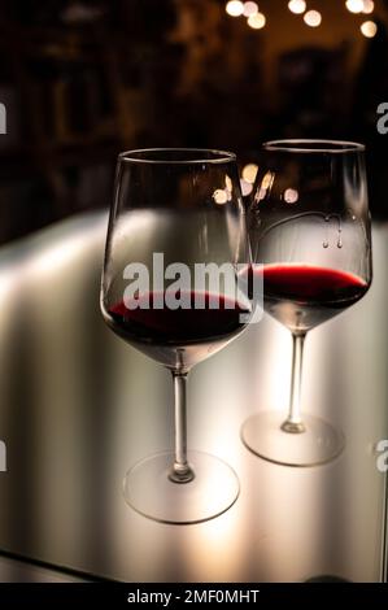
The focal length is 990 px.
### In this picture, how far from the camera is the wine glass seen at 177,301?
61.5 cm.

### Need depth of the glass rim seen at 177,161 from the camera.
That's 58.0 cm.

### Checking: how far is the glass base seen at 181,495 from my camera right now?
I'd estimate 63.1 cm.

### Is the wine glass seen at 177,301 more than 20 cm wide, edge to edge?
no

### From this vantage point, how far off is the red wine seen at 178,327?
Close to 60.1 cm.

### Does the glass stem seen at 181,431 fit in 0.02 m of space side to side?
yes

